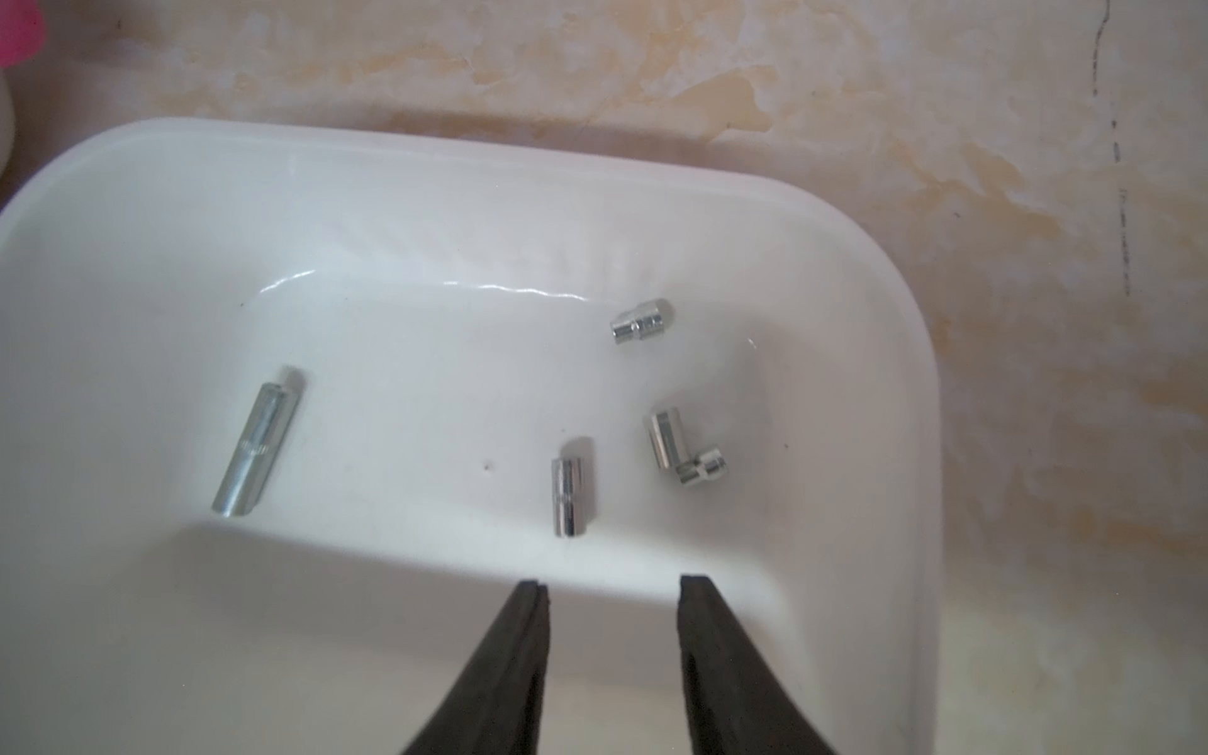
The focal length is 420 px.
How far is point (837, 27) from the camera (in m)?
0.19
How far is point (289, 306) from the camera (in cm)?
17.1
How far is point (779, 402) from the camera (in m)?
0.15
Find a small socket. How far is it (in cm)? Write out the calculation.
Location: (639, 323)
Edge pixels: (613, 333), (665, 312)
Size in pixels = sqrt((665 - 613)^2 + (333 - 312)^2) = 56 px
Real size ≈ 2.2 cm
Distance = focal length * real size / size in pixels = 420 * 2.2 / 56 = 16.5 cm
